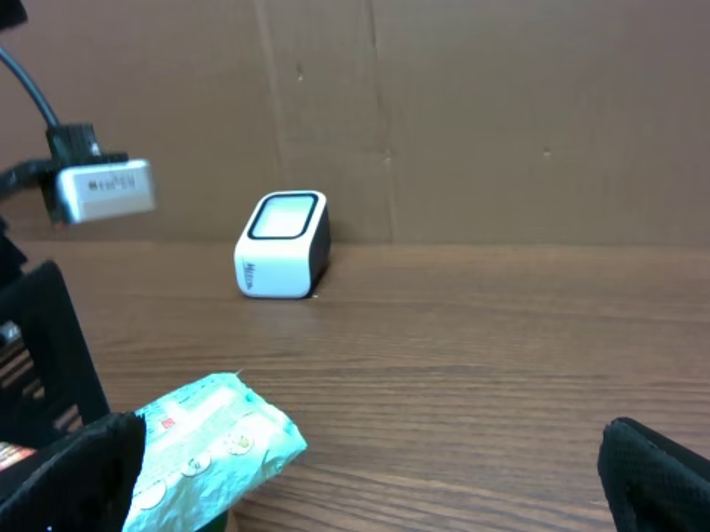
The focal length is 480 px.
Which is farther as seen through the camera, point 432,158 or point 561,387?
point 432,158

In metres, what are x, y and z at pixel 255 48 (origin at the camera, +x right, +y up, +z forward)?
(-0.122, 0.269, 0.594)

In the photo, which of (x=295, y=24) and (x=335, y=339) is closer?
(x=335, y=339)

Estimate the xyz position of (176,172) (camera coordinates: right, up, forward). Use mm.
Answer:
(-261, 138, 713)

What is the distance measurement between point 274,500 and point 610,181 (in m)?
0.48

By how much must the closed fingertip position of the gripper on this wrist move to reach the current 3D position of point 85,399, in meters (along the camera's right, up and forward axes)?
(-0.108, -0.018, 0.095)

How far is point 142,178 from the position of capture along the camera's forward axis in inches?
9.19

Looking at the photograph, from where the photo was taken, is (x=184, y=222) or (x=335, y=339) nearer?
(x=335, y=339)

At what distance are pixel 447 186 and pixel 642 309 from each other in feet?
0.86

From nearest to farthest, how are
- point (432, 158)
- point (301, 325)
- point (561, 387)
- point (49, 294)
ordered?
point (49, 294)
point (561, 387)
point (301, 325)
point (432, 158)

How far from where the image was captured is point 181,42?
2.033ft

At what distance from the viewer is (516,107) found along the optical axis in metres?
0.53

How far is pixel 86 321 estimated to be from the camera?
553 mm

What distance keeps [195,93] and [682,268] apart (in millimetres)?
627

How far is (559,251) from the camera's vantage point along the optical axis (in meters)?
0.57

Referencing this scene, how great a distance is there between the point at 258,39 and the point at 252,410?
1.659 ft

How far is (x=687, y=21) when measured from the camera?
0.45 m

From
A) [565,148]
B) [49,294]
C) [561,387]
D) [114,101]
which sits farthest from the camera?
[114,101]

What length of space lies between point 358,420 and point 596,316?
0.808ft

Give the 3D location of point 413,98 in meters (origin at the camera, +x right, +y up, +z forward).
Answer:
(0.070, 0.198, 0.563)

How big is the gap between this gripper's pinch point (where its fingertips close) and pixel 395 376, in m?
0.31

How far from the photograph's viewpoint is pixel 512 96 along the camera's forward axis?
1.735 ft

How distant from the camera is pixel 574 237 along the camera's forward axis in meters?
0.57

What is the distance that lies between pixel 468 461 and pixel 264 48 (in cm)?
51.9

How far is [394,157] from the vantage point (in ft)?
1.97

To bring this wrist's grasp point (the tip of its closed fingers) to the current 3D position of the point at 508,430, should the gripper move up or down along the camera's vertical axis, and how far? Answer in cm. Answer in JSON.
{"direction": "down", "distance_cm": 8.0}

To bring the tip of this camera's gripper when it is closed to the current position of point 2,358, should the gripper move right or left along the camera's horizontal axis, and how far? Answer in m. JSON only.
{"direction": "left", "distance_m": 0.123}
